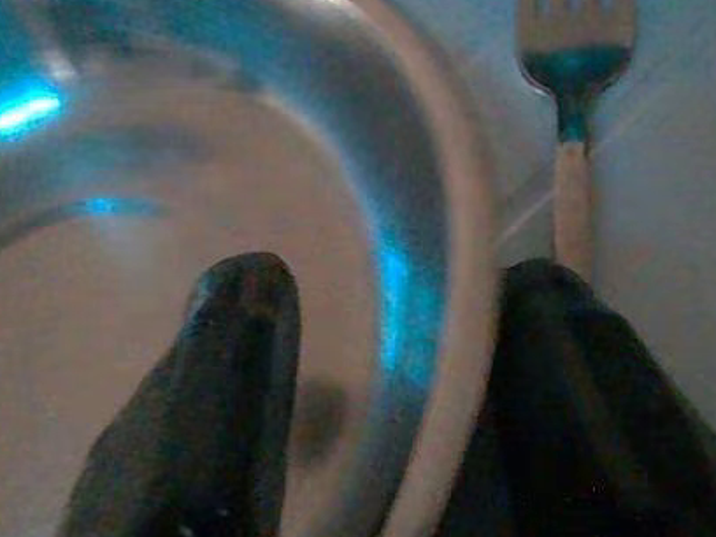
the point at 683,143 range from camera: 5 in
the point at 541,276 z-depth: 3 in
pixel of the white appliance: no white appliance visible
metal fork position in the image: 571,28
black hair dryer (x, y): not in frame
